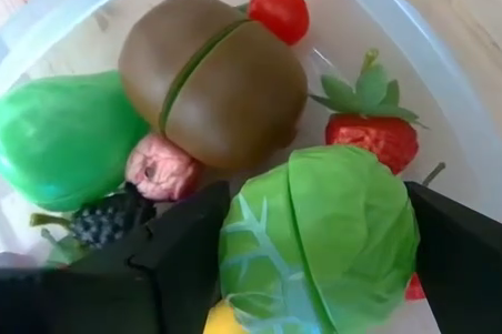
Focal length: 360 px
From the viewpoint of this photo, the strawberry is 120 millimetres away.
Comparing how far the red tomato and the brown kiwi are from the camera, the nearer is the brown kiwi.
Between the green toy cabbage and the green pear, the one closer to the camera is the green toy cabbage.
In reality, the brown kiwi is 64 millimetres wide.
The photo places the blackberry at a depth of 118 millimetres.
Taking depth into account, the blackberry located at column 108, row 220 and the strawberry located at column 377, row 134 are 93 millimetres apart.
